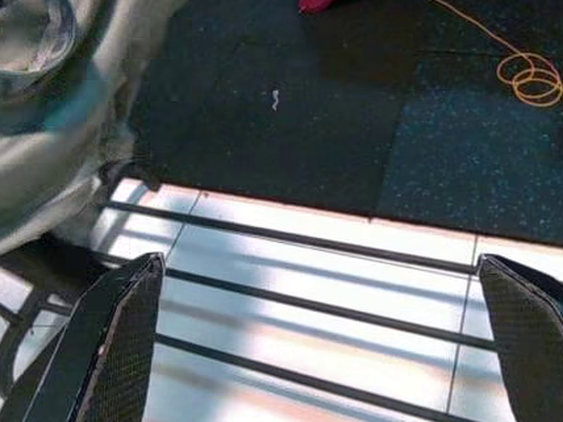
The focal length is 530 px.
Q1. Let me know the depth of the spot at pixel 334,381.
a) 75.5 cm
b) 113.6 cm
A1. a

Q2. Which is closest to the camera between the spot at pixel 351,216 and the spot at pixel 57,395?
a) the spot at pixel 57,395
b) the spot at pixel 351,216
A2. a

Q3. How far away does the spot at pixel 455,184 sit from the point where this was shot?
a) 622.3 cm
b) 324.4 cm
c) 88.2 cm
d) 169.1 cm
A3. c

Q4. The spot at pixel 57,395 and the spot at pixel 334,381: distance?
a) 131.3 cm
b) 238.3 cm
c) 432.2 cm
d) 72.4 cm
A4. d

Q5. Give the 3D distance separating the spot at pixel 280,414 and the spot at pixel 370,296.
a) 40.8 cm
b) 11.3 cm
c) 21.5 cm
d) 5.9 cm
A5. c

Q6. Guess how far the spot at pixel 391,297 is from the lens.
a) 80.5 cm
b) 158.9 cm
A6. a

